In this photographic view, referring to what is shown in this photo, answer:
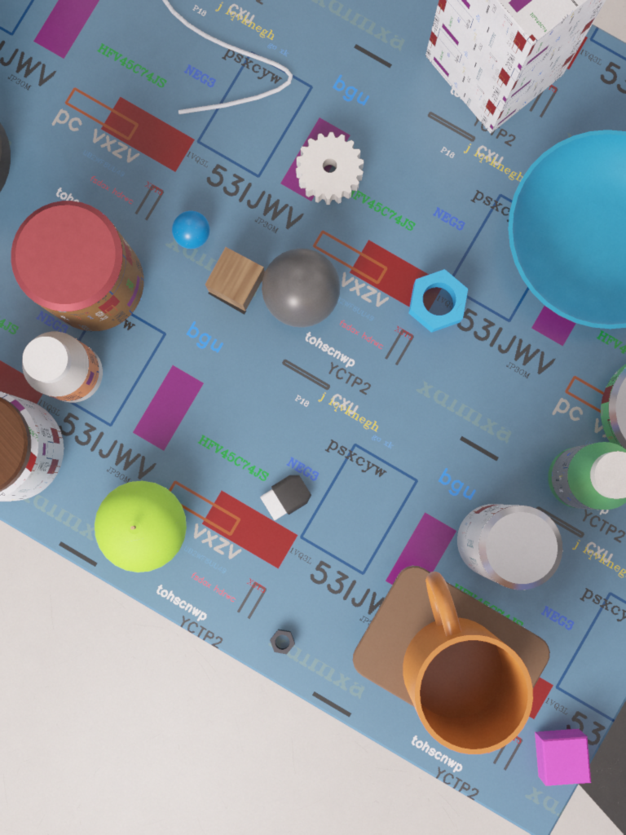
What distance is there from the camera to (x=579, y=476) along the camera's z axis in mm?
834

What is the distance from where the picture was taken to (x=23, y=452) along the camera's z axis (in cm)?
82.2

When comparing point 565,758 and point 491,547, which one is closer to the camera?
point 491,547

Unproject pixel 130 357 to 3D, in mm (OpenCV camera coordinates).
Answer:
(-136, -44, 936)

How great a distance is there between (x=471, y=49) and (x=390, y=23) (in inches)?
4.67

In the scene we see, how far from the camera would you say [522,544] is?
79.2cm

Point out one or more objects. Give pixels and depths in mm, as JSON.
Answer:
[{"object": "block", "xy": [235, 279], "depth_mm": 907}, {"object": "cube", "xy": [562, 757], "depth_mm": 884}]

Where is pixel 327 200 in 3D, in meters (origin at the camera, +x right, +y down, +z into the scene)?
(0.010, -0.160, 0.928)

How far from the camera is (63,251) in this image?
2.722 feet

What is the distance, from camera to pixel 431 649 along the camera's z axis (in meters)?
0.753

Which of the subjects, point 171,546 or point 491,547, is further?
point 171,546

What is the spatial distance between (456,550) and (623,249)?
25.5cm

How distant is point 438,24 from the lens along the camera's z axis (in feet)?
2.870

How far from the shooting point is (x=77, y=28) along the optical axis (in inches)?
37.45

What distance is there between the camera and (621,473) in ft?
2.641

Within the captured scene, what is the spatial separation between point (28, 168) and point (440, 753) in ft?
1.735

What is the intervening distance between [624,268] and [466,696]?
0.336m

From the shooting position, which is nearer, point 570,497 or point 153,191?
point 570,497
